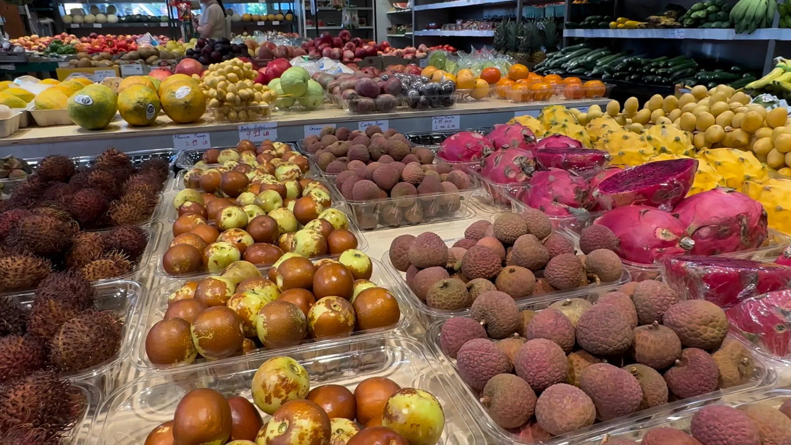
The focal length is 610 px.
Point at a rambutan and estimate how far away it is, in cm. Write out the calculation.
Location: (86, 340)
Edges: (51, 359), (120, 320)
Size in the image = sqrt((120 - 51)^2 + (359 - 320)^2) = 79 px
Real size: about 5.1 cm
Depth = focal length * real size / size in the image = 610 * 5.1 / 79 = 39.4 cm
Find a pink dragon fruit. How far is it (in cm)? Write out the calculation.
Location: (648, 184)
Edges: (593, 197), (693, 174)
Size in the image = sqrt((693 - 593)^2 + (197 - 174)^2) = 103 px
Real size: about 9.2 cm
Depth = focal length * real size / size in the image = 610 * 9.2 / 103 = 54.5 cm
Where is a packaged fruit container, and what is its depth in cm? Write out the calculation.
Location: (577, 394)
Edges: (454, 380), (772, 385)
Size in the image = sqrt((772 - 454)^2 + (385 - 380)^2) = 318 px
Real size: about 18.3 cm
Depth = focal length * real size / size in the image = 610 * 18.3 / 318 = 35.1 cm
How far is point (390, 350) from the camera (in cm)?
43.2
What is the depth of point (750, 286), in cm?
43.5
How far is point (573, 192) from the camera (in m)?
0.59
